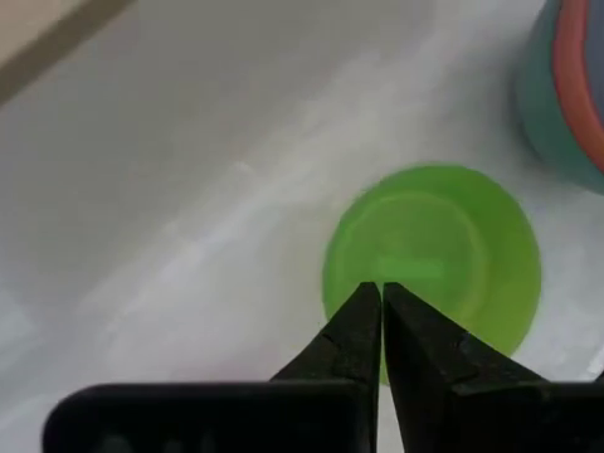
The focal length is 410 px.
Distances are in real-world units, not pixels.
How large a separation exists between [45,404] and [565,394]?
28.5cm

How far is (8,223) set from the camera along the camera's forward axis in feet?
0.795

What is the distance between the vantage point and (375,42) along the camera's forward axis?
25.9cm

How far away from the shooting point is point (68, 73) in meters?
0.244

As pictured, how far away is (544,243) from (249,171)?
8.19 inches

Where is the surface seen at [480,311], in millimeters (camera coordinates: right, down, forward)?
(119, 57, 259)

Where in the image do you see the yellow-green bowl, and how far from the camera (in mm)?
(430, 257), 260 mm

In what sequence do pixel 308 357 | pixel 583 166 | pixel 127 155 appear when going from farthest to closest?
pixel 127 155, pixel 583 166, pixel 308 357

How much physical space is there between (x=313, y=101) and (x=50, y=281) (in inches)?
7.31

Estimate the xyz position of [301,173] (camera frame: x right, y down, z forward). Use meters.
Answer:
(0.000, -0.033, 0.256)

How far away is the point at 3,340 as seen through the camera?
0.243m

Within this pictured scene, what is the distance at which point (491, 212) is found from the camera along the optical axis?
258 mm

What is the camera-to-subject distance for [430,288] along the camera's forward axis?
0.258 metres

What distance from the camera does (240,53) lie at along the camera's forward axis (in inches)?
9.92

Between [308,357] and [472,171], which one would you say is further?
[472,171]

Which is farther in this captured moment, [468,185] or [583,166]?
[468,185]

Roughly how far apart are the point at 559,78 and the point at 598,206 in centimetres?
13.1

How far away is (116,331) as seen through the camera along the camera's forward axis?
24.8 centimetres
